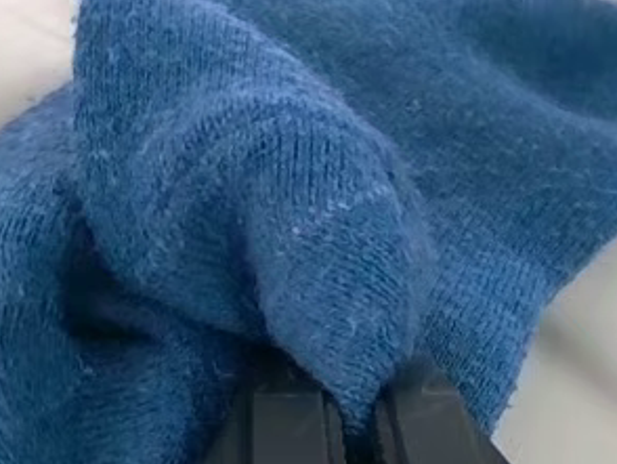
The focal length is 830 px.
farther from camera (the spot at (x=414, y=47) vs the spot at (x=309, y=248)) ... the spot at (x=414, y=47)
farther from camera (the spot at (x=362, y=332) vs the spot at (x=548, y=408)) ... the spot at (x=548, y=408)
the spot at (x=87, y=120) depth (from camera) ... 10cm
